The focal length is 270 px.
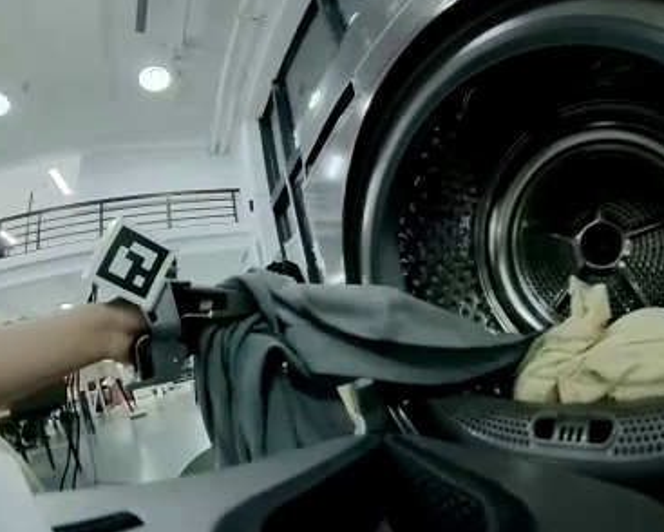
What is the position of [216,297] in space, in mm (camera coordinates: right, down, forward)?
(-125, 32, 289)

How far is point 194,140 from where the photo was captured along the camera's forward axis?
5.996m

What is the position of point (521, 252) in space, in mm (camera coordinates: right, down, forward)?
(457, -43, 564)

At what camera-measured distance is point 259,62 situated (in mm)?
4031

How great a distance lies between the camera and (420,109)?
0.241 metres

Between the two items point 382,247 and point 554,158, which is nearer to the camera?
point 382,247

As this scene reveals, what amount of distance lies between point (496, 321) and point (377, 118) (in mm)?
541

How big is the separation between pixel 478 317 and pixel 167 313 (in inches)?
23.80

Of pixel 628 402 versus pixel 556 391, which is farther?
pixel 556 391

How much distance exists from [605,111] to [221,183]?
6.491 meters

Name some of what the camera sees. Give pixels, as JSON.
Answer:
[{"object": "cream cloth", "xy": [635, 346]}]

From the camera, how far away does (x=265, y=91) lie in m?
4.644

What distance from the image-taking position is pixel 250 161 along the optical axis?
4947 mm

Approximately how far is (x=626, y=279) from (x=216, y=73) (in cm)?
636.5

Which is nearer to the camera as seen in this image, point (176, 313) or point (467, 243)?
point (176, 313)

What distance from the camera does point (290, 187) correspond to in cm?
382.8

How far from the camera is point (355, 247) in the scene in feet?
1.178

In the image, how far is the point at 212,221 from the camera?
5.593 metres
